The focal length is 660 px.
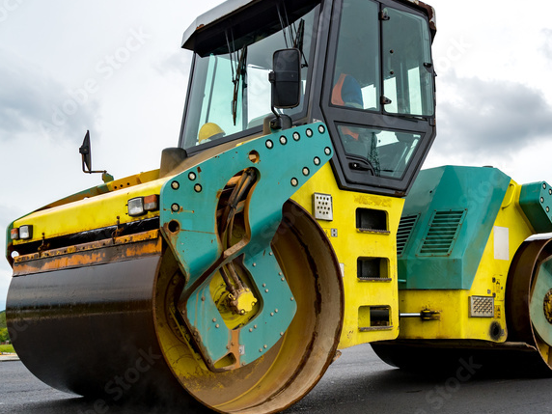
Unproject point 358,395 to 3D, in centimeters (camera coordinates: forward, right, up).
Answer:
(472, 60, -137)

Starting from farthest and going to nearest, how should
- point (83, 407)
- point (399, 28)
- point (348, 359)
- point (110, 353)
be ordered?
point (348, 359), point (399, 28), point (83, 407), point (110, 353)

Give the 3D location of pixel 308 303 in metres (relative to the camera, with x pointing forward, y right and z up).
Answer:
(3.94, 0.19, -0.58)

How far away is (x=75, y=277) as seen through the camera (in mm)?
3443

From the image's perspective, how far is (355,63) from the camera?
4418mm

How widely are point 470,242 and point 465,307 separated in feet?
1.66

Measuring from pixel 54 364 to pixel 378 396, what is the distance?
222 cm

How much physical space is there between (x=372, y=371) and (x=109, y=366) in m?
3.74

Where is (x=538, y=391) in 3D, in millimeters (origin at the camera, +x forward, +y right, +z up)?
(4807, 1997, -1406)

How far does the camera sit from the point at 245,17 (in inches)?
182

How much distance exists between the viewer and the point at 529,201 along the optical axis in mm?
5465

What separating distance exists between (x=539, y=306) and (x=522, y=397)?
1164mm

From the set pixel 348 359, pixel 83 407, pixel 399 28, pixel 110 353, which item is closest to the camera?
pixel 110 353

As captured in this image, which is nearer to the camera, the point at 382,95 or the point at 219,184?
the point at 219,184

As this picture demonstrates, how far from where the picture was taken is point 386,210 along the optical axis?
14.3 feet

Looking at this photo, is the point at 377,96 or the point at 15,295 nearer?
the point at 15,295

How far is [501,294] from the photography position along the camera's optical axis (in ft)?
17.2

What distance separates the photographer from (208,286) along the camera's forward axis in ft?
10.9

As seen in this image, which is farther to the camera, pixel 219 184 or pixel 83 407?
pixel 83 407

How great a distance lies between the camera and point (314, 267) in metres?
3.95

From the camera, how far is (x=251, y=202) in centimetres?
340

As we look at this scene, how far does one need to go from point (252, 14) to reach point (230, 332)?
226 cm

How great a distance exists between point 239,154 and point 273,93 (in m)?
0.61
